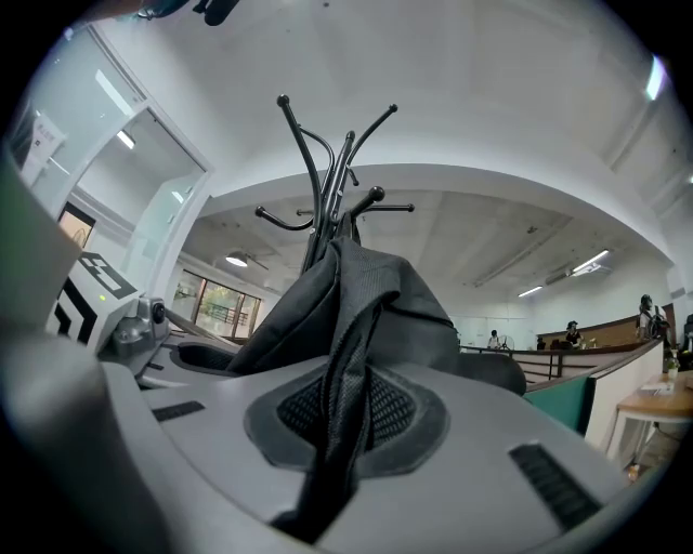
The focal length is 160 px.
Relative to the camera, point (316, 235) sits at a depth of 26.9 centimeters.
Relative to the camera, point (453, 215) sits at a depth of 269.1 centimeters.
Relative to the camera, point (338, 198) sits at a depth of 30.0 centimeters.
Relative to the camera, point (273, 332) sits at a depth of 11.4 centimeters.
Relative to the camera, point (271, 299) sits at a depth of 603.3 centimeters.
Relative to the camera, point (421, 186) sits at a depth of 94.3 centimeters.
